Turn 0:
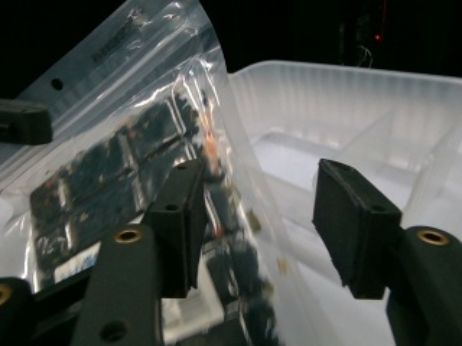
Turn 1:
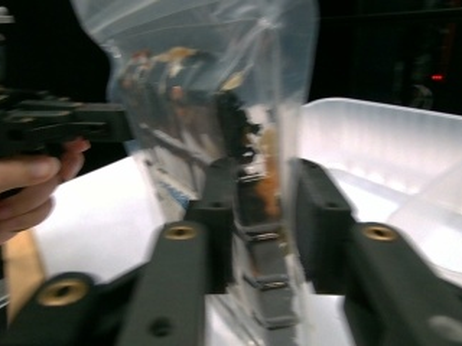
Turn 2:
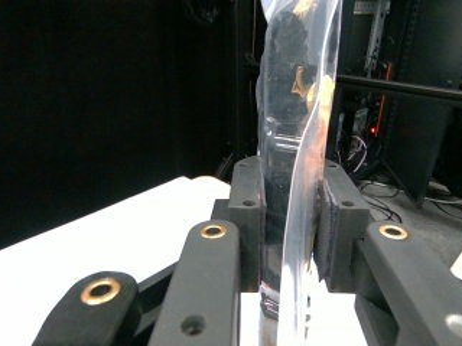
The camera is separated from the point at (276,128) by 8.3 cm.
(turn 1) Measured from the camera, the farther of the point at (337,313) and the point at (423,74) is the point at (423,74).
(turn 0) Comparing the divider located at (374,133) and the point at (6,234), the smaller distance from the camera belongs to the divider located at (374,133).
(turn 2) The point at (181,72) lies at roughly 119.0 cm from the camera.
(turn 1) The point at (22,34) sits 87.7 cm from the camera.
